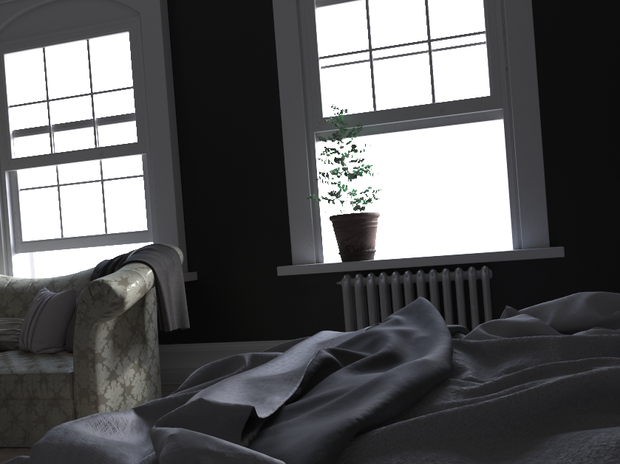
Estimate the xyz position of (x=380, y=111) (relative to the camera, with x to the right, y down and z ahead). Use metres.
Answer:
(0.51, -0.88, 4.83)

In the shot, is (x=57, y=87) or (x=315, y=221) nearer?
(x=315, y=221)

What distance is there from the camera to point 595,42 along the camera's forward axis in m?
4.55

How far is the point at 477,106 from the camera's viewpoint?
464 centimetres

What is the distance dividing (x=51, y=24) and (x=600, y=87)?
14.3ft

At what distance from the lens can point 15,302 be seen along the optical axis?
4.96 metres

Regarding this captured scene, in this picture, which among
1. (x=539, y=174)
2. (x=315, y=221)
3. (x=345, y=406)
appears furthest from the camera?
(x=315, y=221)

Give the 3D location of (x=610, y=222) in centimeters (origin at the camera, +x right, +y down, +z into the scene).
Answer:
(207, -6, 451)

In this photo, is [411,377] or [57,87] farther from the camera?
[57,87]

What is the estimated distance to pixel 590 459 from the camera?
93 centimetres

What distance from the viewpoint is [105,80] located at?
546 cm

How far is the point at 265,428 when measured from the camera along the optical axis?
47.9 inches

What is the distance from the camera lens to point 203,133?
5.31m

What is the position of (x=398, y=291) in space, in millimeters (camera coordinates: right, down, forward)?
(615, 411, 4534)

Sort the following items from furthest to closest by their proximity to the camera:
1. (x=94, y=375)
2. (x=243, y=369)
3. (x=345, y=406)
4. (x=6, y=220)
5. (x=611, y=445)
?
1. (x=6, y=220)
2. (x=94, y=375)
3. (x=243, y=369)
4. (x=345, y=406)
5. (x=611, y=445)

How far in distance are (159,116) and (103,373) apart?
7.62ft

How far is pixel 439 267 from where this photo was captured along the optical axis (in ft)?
15.8

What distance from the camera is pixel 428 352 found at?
5.40ft

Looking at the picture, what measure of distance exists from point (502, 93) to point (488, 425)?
3863 millimetres

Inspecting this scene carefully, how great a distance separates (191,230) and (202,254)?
0.70 feet

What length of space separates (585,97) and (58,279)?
4067 mm

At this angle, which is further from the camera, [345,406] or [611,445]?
[345,406]

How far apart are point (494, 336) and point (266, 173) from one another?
344 centimetres
